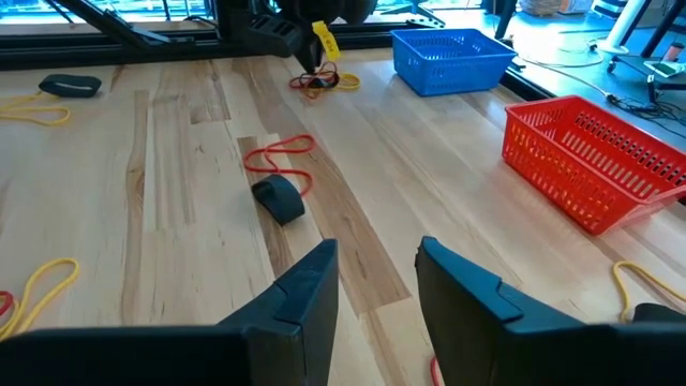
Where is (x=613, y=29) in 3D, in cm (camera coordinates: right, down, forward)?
(262.0, -164.2, 342.1)

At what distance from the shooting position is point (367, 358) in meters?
0.212

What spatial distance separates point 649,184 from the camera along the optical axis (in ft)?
1.104

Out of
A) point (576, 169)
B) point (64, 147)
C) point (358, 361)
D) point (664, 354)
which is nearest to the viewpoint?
point (664, 354)

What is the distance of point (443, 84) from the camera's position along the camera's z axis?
47.3cm

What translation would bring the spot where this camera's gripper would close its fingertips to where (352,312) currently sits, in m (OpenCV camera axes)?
(-0.009, 0.061, 0.125)

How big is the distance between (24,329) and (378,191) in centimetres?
26.7

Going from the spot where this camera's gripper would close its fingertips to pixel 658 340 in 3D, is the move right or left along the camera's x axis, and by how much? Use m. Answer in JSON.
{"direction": "right", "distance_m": 0.020}

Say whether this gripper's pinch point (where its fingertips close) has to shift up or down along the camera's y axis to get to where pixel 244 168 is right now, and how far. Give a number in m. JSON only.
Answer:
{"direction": "up", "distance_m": 0.043}

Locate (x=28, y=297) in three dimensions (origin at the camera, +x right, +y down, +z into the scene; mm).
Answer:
(-207, 66, 221)

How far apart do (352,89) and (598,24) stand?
17.149 ft

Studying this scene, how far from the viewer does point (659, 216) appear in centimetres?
33.5

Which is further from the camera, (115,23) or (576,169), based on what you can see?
(115,23)

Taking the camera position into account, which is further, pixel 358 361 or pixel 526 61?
pixel 526 61

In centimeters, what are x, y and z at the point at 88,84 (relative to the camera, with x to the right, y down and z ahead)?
(-31.0, -13.1, 40.7)

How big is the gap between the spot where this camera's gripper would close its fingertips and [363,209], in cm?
19.9

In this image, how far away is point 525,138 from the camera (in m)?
0.342

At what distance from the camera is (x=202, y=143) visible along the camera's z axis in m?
0.360

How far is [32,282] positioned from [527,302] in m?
0.297

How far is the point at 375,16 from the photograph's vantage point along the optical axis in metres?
0.687

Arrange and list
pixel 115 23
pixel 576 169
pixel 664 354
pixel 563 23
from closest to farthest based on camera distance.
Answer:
pixel 664 354 → pixel 576 169 → pixel 115 23 → pixel 563 23

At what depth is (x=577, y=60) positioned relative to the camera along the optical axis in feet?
10.587

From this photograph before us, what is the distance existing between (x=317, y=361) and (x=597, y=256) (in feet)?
1.014

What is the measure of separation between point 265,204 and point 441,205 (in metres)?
0.158

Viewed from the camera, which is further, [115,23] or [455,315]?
[115,23]

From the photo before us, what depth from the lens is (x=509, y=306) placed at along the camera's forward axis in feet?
0.210
